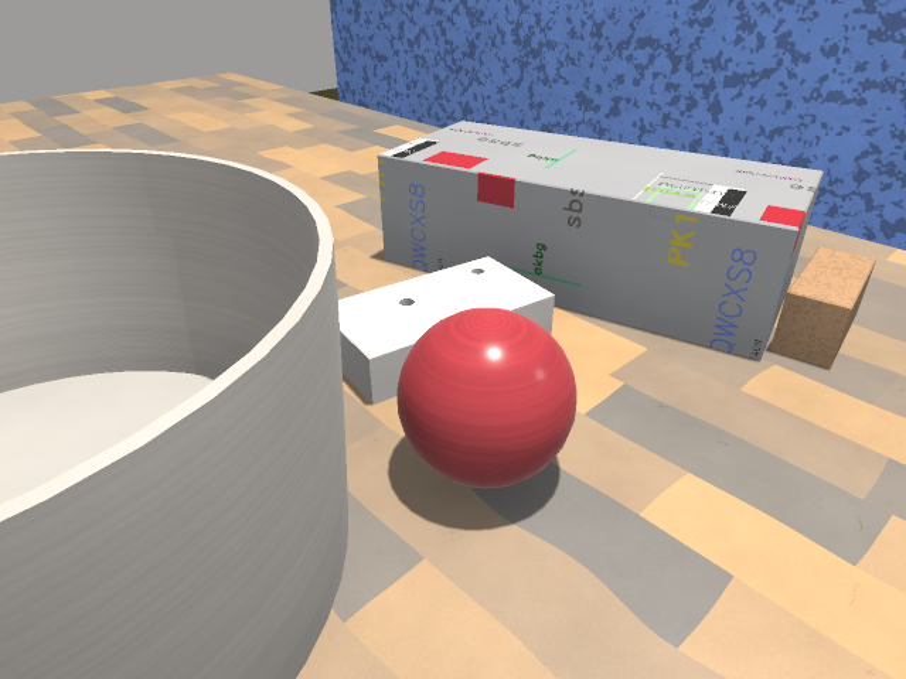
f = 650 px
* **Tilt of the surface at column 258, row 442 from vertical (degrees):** 2
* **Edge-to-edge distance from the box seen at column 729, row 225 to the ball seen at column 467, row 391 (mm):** 101
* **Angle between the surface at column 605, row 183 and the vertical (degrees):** 90
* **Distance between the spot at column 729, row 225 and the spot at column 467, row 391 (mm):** 166
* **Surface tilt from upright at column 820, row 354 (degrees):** 0
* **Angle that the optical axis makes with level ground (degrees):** 32
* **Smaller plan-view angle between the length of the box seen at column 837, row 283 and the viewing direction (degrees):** 38
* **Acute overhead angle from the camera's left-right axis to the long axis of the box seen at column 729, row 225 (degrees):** 32
